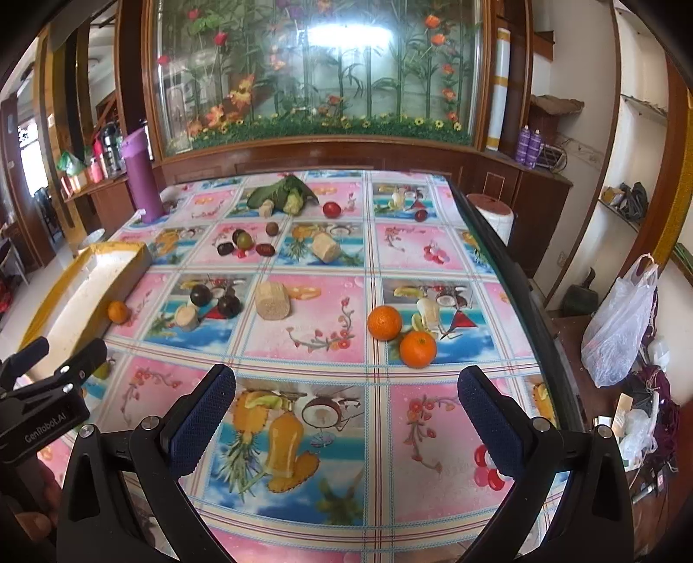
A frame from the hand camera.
1. Relative to the orange @ (383,319), does the green fruit @ (244,241) belong to the foreground or the background of the shot?
A. the foreground
B. the background
B.
2. Towing the orange @ (383,319) and the green fruit @ (244,241) away from the lens together, is the green fruit @ (244,241) the trailing one?
A. no
B. yes
A.
3. Measuring each object's horizontal distance from the right edge of the image, which is farther, the orange @ (383,319) or the green fruit @ (244,241)?
A. the orange
B. the green fruit
B.
4. If motion from the orange @ (383,319)'s position to the green fruit @ (244,241)'s position continued one more equal step, would it end up to the left or right of the green fruit @ (244,241)?
A. left
B. right
A.
